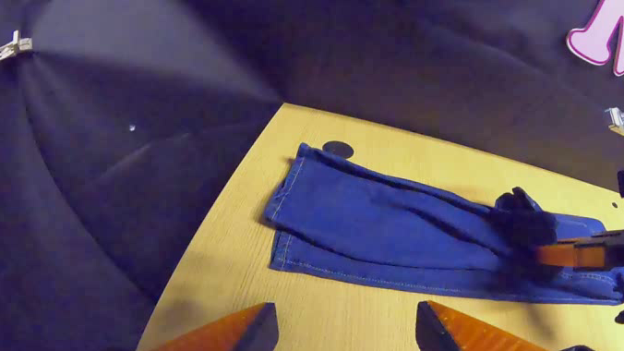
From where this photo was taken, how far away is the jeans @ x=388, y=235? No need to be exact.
approximately 36 cm
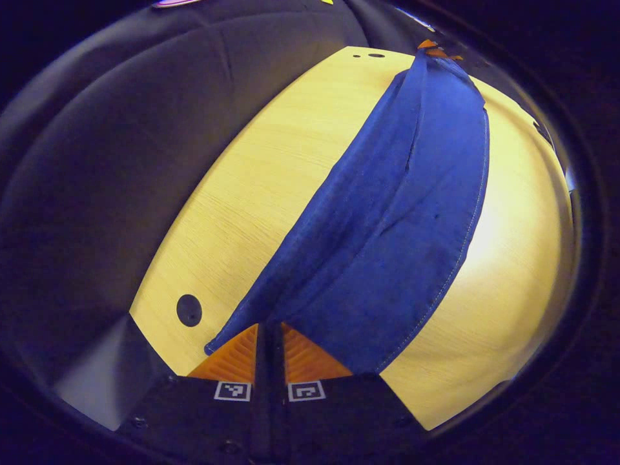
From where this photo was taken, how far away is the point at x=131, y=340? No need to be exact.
approximately 23 cm
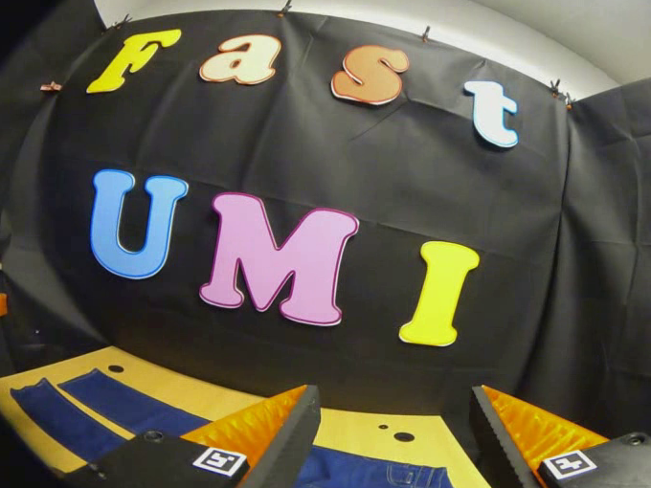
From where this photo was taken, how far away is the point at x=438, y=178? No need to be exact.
approximately 72 cm
